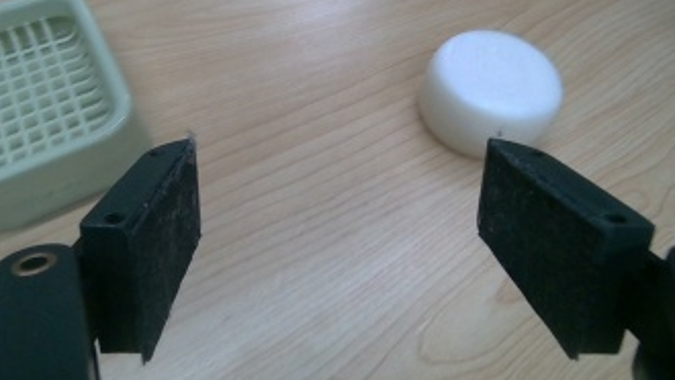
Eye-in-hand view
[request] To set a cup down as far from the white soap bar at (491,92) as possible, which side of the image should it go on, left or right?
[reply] left
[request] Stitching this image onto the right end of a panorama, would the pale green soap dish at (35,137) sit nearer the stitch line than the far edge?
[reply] yes
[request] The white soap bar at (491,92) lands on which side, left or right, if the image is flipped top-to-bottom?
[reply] right
